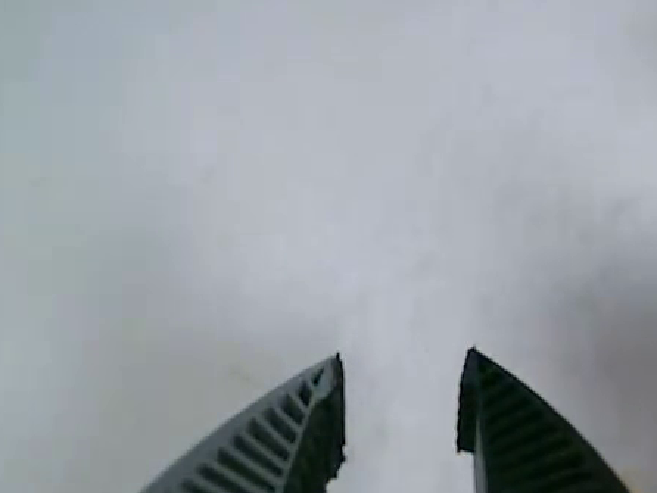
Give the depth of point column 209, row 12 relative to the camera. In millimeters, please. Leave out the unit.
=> 265
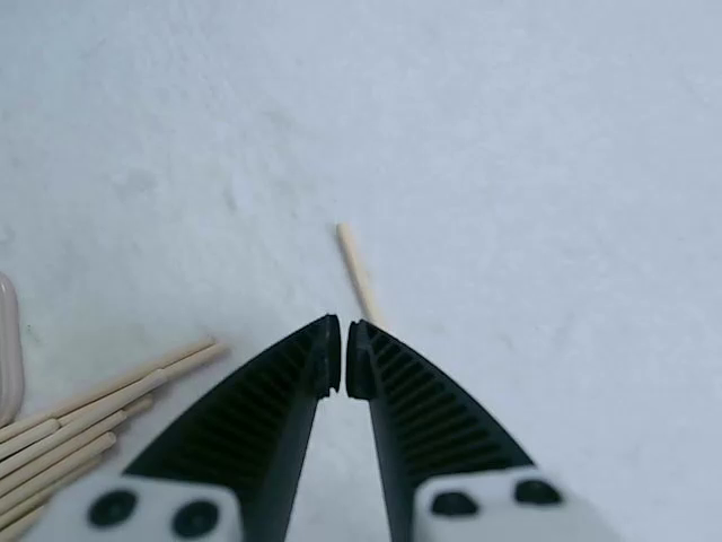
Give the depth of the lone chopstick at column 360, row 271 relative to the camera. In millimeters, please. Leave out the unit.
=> 210
